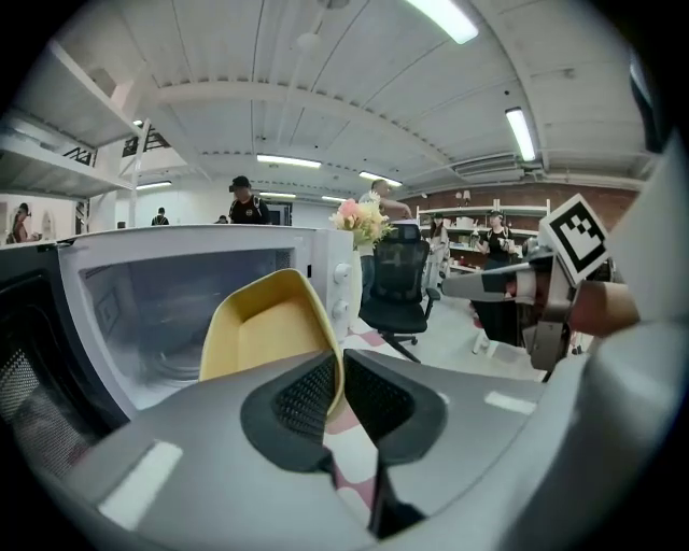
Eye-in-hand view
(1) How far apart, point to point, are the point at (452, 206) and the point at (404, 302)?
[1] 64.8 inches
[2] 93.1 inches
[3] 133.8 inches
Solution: [3] 133.8 inches
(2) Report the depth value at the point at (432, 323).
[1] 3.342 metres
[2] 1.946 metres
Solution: [2] 1.946 metres
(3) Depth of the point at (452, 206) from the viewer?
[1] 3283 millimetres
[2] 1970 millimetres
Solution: [1] 3283 millimetres
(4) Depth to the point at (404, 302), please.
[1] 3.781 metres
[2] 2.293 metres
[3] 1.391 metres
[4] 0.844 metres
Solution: [3] 1.391 metres
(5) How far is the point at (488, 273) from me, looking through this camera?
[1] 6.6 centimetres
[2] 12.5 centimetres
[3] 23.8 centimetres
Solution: [2] 12.5 centimetres
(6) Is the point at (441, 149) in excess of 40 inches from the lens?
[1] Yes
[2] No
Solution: [1] Yes
